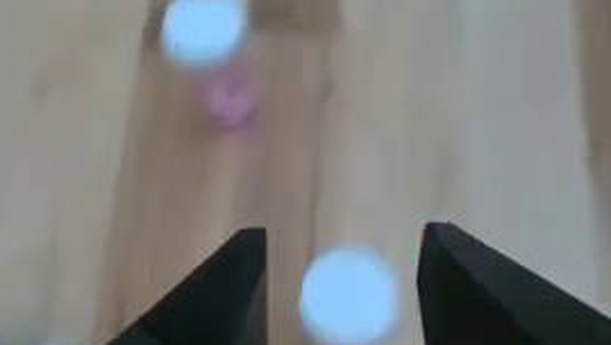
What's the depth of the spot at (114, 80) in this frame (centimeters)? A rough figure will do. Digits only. 30
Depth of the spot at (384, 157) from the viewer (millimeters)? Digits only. 280
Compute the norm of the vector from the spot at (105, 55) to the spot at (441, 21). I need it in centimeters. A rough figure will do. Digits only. 14
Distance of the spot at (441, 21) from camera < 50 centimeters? Yes.
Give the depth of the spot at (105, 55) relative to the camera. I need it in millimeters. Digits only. 301
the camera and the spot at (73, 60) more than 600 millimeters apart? No.
